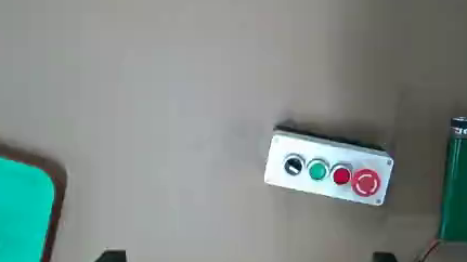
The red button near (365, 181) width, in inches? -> Approximately 1.4 in.
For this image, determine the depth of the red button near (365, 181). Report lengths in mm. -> The depth is 560 mm.
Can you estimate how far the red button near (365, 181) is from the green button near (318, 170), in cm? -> 6.5 cm
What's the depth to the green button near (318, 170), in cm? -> 56.9 cm or so.
